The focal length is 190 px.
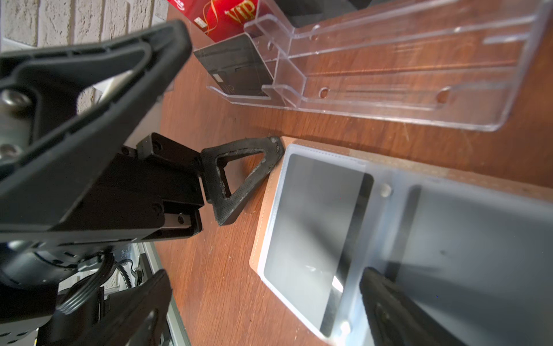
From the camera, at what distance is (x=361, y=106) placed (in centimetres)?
11.1

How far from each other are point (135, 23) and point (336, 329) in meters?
0.660

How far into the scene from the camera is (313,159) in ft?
0.389

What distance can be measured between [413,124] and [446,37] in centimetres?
3.7

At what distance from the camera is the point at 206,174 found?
0.174m

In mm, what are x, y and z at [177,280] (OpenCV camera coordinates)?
(-133, 159, 295)

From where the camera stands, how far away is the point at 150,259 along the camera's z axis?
0.383 m

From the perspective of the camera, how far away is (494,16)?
0.076 meters

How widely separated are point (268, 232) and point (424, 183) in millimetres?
97

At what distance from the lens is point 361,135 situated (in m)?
0.111

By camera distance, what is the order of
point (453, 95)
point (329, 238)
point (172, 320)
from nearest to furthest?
point (453, 95) < point (329, 238) < point (172, 320)

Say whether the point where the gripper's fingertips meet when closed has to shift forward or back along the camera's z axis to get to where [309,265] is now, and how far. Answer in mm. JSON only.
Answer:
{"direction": "forward", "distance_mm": 22}

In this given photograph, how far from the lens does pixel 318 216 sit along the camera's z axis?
114mm

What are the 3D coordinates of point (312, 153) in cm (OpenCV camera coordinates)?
(2.9, -0.9, 12.0)

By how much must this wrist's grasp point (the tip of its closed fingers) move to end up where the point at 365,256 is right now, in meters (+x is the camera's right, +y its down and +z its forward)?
(0.050, -0.010, 0.001)

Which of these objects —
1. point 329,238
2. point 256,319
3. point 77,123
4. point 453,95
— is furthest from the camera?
point 256,319

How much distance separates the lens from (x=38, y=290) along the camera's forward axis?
0.483 ft

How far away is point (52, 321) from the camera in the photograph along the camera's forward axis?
0.254m

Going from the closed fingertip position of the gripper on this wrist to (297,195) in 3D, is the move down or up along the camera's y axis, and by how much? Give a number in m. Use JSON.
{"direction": "up", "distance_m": 0.034}

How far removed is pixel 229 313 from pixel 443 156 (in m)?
0.212

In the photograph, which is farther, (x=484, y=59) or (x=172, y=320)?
(x=172, y=320)

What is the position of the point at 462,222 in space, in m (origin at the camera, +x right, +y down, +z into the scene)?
(0.073, 0.019, 0.071)

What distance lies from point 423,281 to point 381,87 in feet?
0.287

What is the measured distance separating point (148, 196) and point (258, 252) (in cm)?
9.7

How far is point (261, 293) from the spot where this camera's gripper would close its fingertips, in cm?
8.3

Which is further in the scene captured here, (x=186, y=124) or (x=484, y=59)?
(x=186, y=124)

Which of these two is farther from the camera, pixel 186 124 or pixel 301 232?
pixel 186 124
